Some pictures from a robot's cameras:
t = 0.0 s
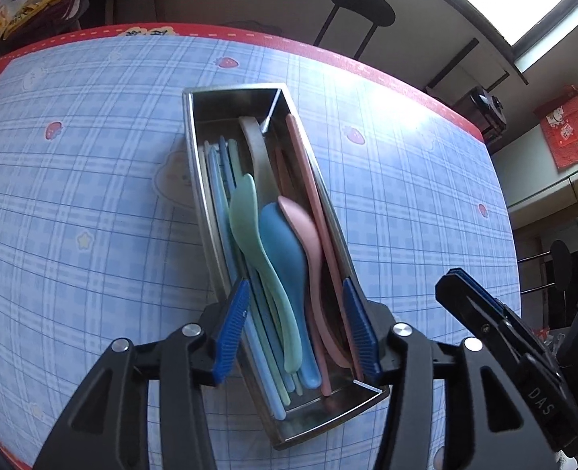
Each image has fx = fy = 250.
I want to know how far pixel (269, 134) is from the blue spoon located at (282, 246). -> Around 115 millimeters.
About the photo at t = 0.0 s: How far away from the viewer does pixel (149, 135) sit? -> It's 192 millimeters away.
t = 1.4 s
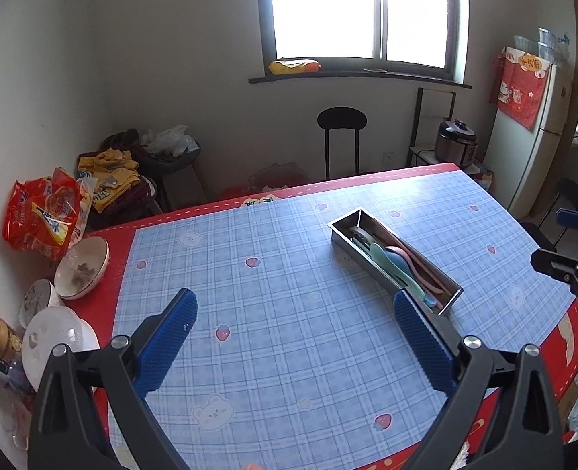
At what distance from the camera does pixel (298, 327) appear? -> Approximately 388 millimeters.
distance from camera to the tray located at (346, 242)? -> It's 465 millimeters away.
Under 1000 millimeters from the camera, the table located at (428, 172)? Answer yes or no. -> Yes
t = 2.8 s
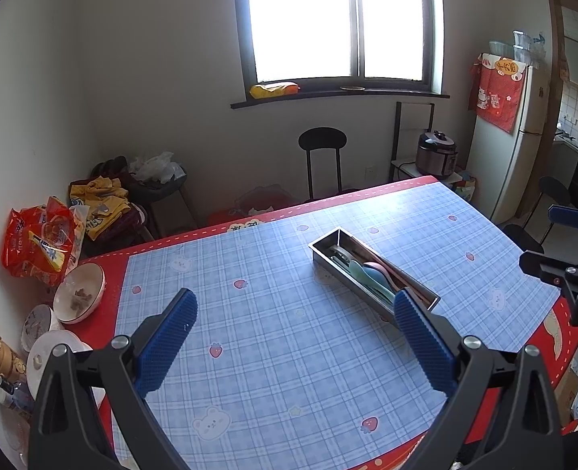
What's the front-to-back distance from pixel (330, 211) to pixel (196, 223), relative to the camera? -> Something like 640 millimeters.
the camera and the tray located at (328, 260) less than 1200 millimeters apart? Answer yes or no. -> Yes
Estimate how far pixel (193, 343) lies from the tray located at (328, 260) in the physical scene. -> The distance is about 314 millimeters.
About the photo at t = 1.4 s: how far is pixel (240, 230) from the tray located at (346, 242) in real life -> 243 millimeters
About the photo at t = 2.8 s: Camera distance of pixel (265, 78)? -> That's 1170 millimeters.
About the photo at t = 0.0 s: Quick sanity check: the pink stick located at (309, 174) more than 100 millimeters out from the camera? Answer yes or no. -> Yes
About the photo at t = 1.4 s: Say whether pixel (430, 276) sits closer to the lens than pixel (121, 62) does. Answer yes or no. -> Yes
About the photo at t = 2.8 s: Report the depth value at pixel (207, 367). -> Roughly 375 millimeters from the viewpoint.
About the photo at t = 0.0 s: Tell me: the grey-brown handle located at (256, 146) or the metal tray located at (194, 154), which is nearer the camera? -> Pretty sure it's the metal tray.
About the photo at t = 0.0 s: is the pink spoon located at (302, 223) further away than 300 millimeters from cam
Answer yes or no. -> No
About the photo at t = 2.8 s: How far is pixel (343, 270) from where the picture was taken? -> The camera is 517 millimeters from pixel (343, 270).
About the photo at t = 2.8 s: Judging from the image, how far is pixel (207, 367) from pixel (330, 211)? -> About 507 millimeters apart.
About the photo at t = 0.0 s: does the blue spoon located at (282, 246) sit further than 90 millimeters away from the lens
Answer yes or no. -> Yes
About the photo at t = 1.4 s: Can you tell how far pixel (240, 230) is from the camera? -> Approximately 562 millimeters.
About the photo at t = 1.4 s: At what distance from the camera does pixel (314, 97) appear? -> Estimated at 1145 millimeters.
